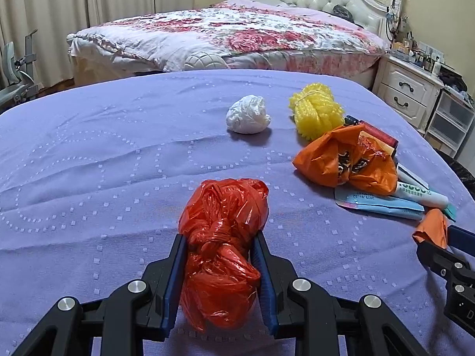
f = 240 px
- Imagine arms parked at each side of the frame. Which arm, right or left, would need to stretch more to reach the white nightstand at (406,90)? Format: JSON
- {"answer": "left"}
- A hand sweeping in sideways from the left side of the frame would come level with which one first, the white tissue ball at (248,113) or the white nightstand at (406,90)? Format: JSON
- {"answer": "the white tissue ball"}
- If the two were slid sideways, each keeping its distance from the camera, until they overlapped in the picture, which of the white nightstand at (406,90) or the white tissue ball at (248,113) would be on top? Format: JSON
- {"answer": "the white tissue ball"}
